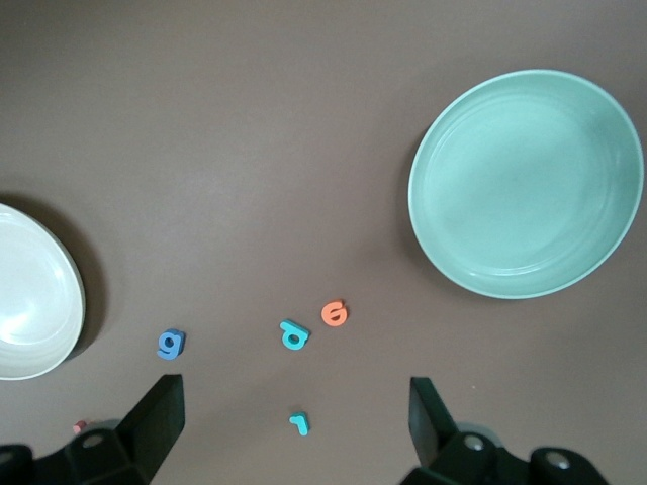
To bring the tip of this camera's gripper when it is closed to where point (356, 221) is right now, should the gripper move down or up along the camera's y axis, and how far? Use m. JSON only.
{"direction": "up", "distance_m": 0.082}

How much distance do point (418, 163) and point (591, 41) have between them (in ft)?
0.59

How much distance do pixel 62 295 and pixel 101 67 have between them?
0.24 metres

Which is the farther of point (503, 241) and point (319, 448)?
point (319, 448)

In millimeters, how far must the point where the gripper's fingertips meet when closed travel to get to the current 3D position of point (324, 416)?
303

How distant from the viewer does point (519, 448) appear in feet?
1.40

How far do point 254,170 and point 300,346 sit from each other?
186mm

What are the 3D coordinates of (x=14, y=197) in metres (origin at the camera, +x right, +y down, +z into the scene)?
(-0.325, -0.049, 0.404)

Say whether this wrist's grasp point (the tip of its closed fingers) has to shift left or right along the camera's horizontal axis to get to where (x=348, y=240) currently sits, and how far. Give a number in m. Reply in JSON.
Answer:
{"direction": "right", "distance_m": 0.033}

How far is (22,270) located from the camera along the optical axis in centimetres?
41.4

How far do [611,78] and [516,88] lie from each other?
86 mm

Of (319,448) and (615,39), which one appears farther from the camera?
(319,448)

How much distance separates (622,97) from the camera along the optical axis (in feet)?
1.12

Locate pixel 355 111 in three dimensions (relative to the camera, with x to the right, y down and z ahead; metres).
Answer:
(0.027, -0.122, 0.360)

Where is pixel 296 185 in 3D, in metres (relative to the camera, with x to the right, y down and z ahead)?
(-0.028, -0.057, 0.379)

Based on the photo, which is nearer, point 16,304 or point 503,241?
point 503,241

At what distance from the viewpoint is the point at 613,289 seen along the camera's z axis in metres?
0.38

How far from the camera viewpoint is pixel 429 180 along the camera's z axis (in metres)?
0.36

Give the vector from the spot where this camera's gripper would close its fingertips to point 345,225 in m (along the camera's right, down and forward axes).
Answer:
(0.030, -0.078, 0.220)

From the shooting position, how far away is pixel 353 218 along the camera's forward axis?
1.253 ft

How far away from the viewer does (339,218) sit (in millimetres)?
383

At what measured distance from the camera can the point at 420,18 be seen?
33.9 centimetres

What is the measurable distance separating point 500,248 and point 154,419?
1.107 feet

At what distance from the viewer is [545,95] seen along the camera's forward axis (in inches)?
13.19

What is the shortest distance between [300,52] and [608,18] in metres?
0.26
